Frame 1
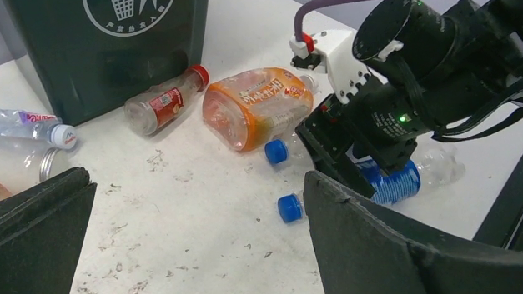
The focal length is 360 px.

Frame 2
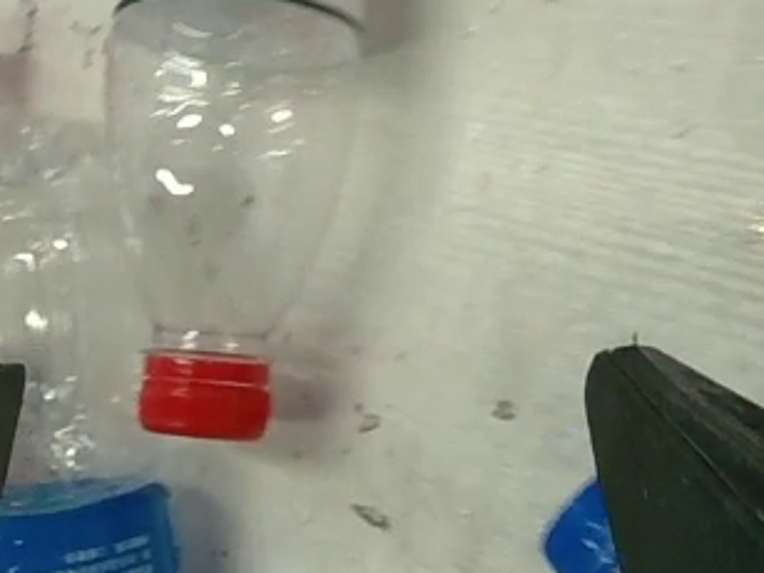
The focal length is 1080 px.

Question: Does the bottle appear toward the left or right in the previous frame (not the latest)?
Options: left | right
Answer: left

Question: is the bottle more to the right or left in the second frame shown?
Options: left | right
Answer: left

